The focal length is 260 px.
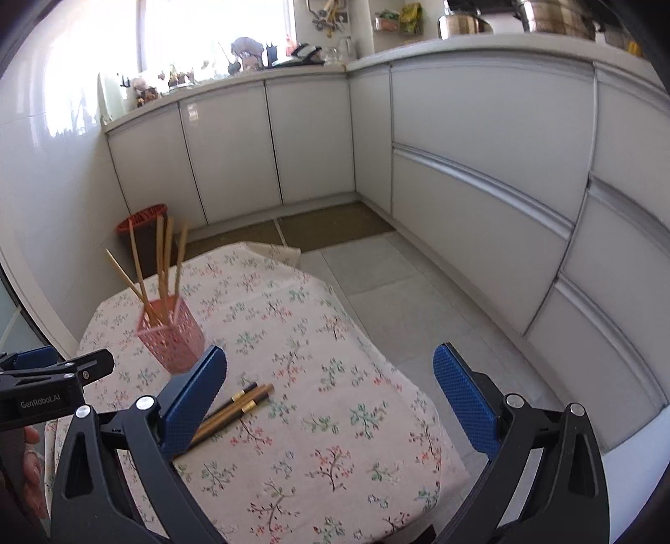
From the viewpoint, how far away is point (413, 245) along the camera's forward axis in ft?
3.430

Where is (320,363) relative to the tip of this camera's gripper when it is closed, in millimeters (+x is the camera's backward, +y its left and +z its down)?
(-220, 16, 86)

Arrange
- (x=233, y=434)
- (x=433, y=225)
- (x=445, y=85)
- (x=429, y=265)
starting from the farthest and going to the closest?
(x=429, y=265)
(x=433, y=225)
(x=445, y=85)
(x=233, y=434)

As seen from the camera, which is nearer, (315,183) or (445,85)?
(445,85)

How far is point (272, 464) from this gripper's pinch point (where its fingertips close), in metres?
0.221

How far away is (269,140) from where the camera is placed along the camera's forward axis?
1.068 meters

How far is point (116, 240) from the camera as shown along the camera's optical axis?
0.846 m

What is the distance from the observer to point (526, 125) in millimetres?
344

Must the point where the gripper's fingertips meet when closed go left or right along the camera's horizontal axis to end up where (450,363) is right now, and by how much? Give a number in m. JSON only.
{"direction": "right", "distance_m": 0.048}

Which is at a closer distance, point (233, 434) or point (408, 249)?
point (233, 434)

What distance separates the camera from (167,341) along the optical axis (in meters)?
0.303

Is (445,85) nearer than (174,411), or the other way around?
(174,411)

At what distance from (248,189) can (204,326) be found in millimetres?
937

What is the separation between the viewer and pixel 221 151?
101.8cm

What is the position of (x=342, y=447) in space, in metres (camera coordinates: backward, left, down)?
(-0.251, -0.014, 0.197)

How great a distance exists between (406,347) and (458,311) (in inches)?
8.83

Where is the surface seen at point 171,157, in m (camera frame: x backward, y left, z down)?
(-0.937, 0.739, -0.552)

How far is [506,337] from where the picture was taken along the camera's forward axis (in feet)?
2.054

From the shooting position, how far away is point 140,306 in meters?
0.467

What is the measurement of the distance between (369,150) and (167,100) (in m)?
0.968

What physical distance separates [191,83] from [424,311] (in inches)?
72.77

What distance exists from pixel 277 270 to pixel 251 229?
835 mm

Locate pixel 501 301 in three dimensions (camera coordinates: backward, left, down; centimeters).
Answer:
(-58.3, -46.1, 6.5)

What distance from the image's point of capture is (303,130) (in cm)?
108.9

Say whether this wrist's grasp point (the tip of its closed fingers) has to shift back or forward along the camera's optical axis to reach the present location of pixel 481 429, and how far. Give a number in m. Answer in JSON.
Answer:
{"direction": "back", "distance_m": 0.066}

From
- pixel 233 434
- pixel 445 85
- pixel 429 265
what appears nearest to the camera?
pixel 233 434

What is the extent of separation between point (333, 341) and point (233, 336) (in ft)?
0.546
